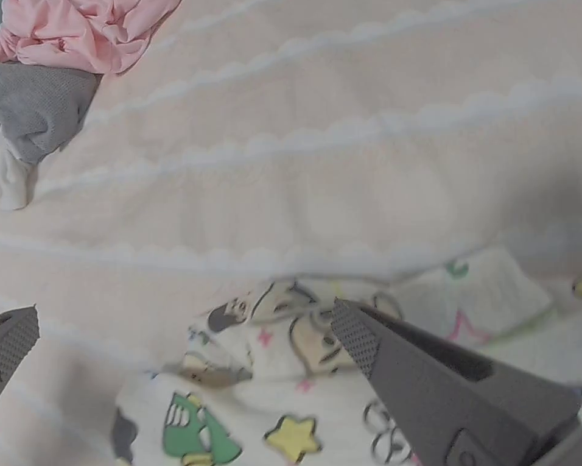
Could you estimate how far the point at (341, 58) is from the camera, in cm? Estimated at 21.1 centimeters.
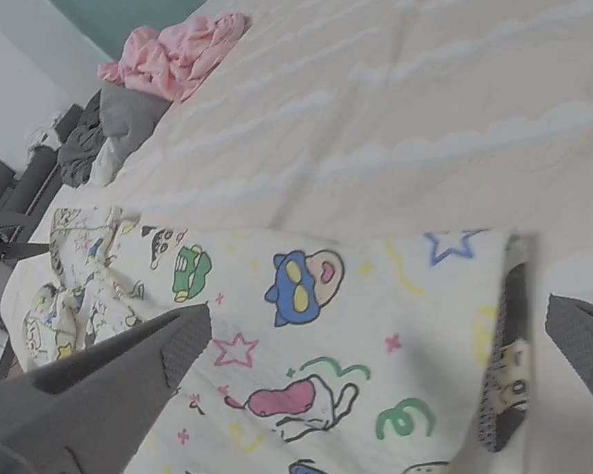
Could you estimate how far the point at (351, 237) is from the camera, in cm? Estimated at 19.4 centimeters.
